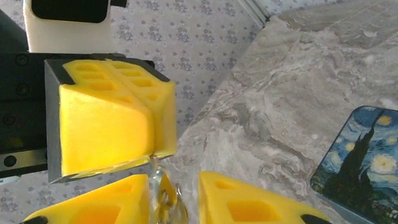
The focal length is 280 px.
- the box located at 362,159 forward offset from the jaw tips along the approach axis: 16.9 centimetres
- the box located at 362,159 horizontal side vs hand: right
